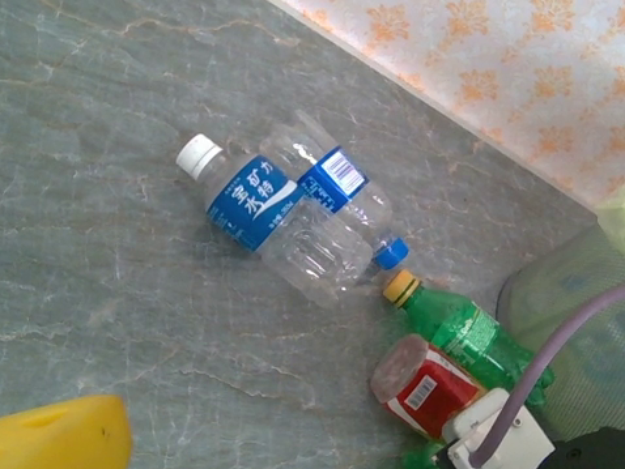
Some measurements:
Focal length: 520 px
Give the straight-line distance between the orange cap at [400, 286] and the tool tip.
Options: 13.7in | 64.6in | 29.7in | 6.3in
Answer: 13.7in
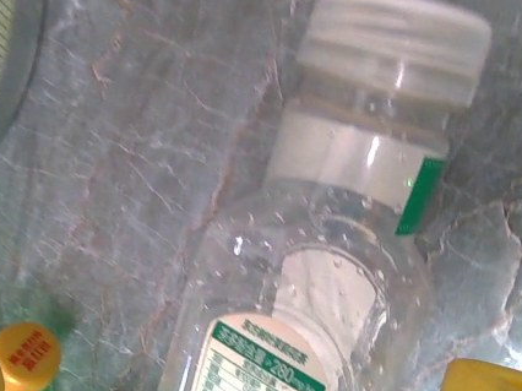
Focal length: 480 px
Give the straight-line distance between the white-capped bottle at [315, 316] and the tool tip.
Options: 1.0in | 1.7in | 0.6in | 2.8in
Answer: 1.0in
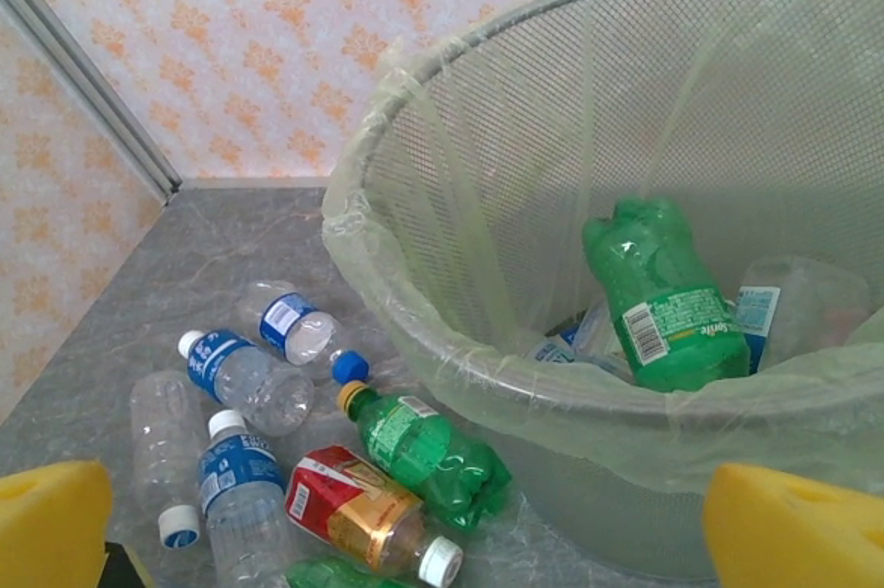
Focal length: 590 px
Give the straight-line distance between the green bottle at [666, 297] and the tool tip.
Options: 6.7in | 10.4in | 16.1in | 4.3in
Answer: 10.4in
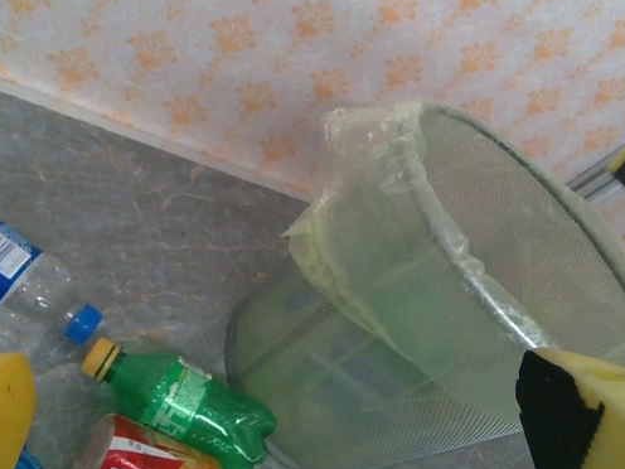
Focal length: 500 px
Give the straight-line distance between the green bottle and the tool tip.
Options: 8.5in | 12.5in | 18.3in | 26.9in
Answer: 12.5in
